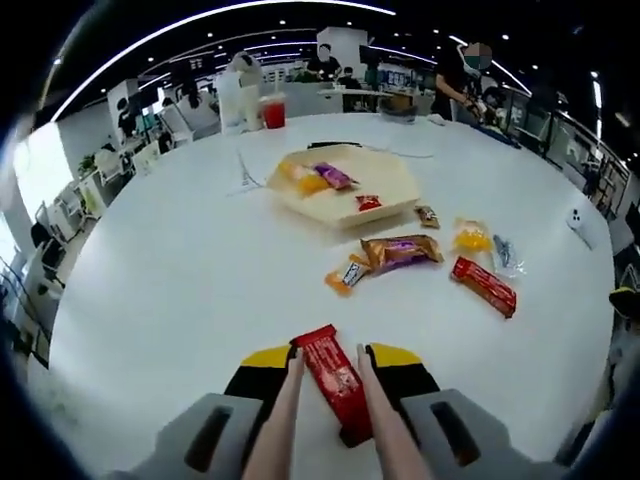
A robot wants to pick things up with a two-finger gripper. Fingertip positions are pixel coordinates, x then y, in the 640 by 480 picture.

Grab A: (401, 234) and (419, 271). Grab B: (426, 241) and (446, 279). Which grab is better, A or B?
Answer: A

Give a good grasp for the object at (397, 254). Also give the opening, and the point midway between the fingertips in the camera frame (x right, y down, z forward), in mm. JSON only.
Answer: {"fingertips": [[383, 236], [404, 274]], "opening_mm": 54, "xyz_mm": [68, 7, 209]}

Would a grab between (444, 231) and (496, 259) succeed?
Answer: Yes

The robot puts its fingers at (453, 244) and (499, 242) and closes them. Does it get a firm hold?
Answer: No

